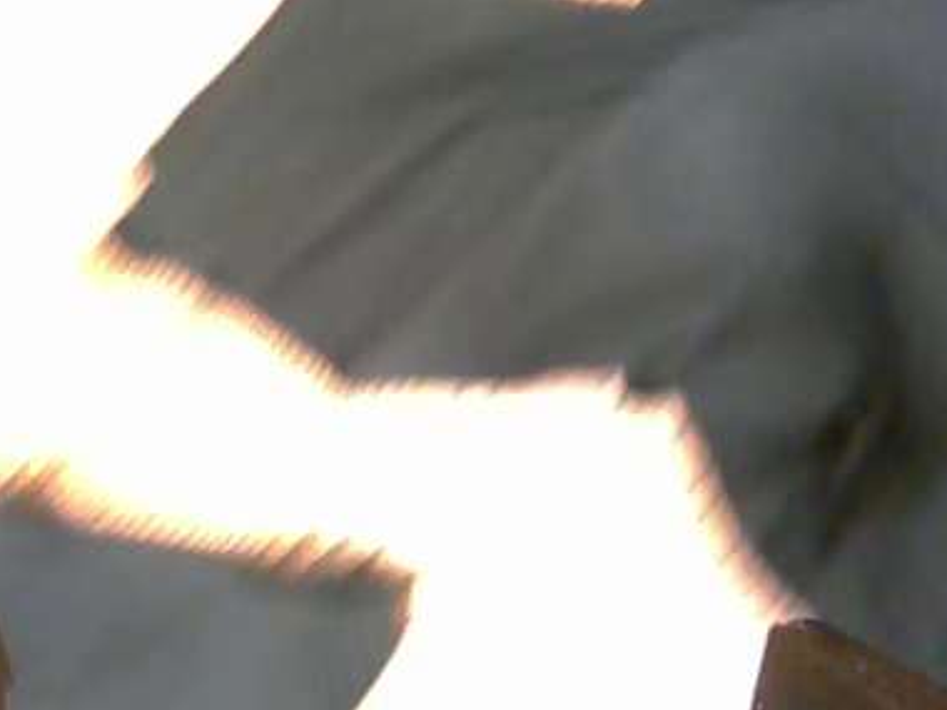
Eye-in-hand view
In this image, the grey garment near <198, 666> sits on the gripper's left.
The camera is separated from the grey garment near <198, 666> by 11.5 inches.
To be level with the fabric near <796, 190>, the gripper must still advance 5.8 inches.
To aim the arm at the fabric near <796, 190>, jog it 4.4 inches to the right and 0.9 inches up.
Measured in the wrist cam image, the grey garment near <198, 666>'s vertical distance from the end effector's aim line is 6.0 inches down.
